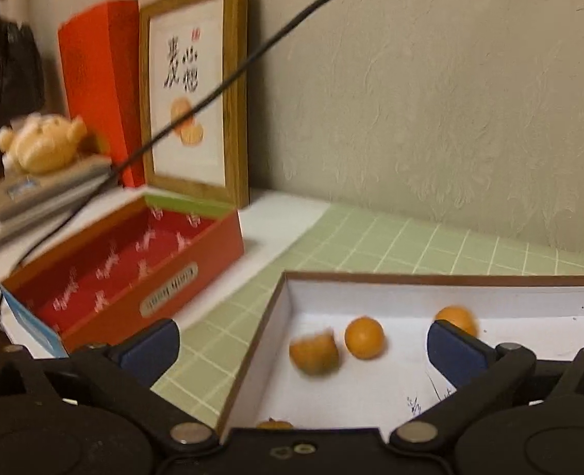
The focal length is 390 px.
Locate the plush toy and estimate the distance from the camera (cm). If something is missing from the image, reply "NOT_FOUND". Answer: x=42, y=143, 59.0 centimetres
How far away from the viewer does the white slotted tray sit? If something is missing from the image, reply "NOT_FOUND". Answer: NOT_FOUND
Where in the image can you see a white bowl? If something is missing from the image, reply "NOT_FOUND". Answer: NOT_FOUND
